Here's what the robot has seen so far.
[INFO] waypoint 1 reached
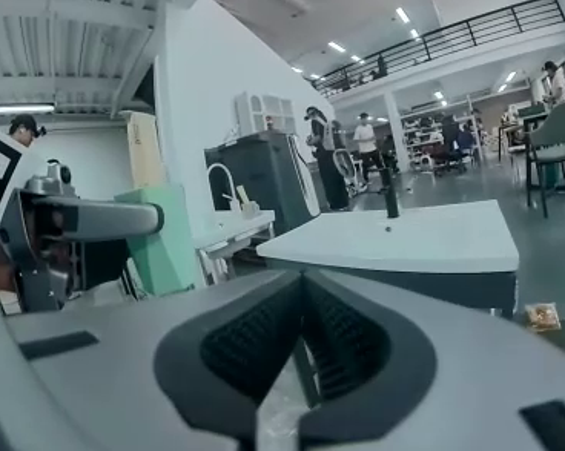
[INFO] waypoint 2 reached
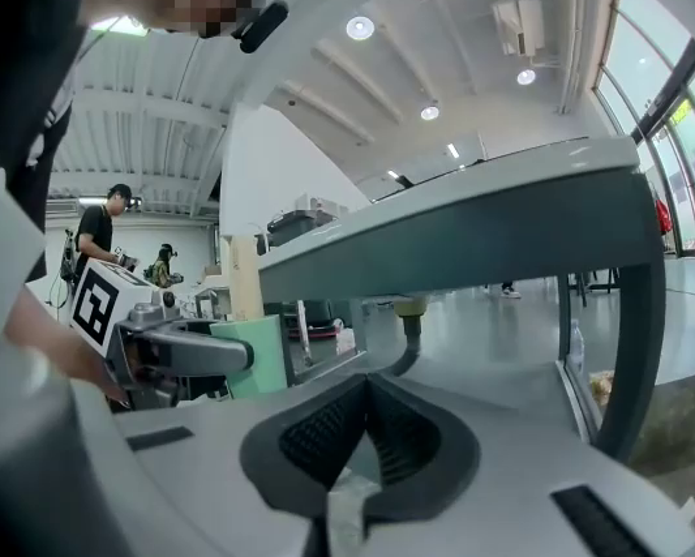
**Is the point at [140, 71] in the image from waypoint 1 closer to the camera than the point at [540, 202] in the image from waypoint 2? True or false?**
False.

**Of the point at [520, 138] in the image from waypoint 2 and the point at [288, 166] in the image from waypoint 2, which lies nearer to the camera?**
The point at [288, 166] in the image from waypoint 2.

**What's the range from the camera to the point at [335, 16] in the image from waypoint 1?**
~4.7 m.

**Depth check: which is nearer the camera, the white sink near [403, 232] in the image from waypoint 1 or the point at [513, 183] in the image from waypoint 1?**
The white sink near [403, 232] in the image from waypoint 1.

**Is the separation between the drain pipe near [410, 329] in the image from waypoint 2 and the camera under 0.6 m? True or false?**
True.

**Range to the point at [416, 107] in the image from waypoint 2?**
~4.9 m.

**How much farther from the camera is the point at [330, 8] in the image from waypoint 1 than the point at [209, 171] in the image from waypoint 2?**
2.1 m.

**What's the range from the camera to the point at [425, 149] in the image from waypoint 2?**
~5.6 m.

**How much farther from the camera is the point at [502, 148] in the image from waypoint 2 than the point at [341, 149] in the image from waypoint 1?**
1.4 m.

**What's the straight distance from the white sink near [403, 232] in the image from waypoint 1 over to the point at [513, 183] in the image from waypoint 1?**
~2.9 m.

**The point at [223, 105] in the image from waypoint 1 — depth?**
~2.8 m.

